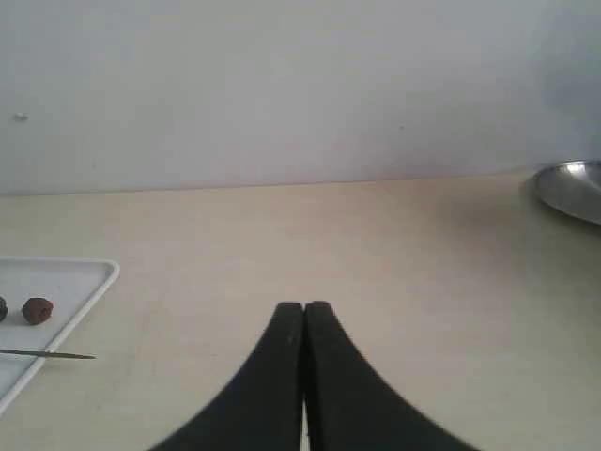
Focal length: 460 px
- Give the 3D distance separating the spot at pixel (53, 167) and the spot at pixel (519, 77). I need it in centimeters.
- They're about 67.7 centimeters apart.
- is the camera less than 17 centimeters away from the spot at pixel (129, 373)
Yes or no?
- No.
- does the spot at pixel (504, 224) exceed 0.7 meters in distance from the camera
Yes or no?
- No.
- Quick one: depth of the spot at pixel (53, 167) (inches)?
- Around 28.1 inches.
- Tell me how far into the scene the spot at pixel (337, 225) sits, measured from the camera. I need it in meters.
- Roughly 0.577 meters.
